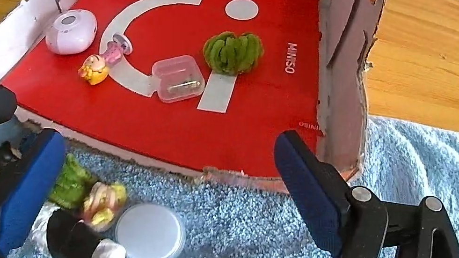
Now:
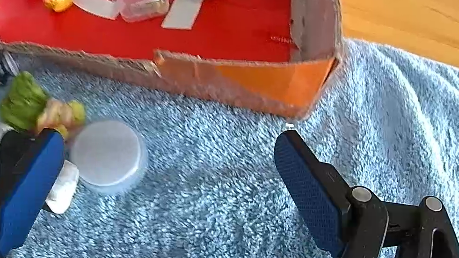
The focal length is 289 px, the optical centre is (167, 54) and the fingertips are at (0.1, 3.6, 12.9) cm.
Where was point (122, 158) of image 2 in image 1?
[163, 238]
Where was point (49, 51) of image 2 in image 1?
[88, 140]
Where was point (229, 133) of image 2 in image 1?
[257, 214]
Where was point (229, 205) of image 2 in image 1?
out of view
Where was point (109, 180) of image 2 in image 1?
[152, 257]
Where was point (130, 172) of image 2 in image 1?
[171, 251]
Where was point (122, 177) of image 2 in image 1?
[164, 256]
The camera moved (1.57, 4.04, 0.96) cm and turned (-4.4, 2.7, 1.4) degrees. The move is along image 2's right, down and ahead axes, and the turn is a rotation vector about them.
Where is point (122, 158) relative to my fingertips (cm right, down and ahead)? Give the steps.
Match in image 1: (163, 238)
Lens distortion: too large to triangulate
Estimated depth: about 13.1 cm
Right of the camera: about -2.2 cm
Down from the camera: about 5.0 cm
Offset = (right, down, depth) - fingertips = (-2.2, 5.0, 13.1) - (0.1, 3.6, 12.9) = (-2.3, 1.4, 0.2) cm
Between the fingers? maybe
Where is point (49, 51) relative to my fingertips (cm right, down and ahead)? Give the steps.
Match in image 1: (88, 140)
Lens distortion: too large to triangulate
Estimated depth: about 12.8 cm
Right of the camera: about -5.6 cm
Down from the camera: about -0.1 cm
Offset = (right, down, depth) - fingertips = (-5.6, -0.1, 12.8) - (0.1, 3.6, 12.9) = (-5.7, -3.7, -0.1) cm
Between the fingers? no
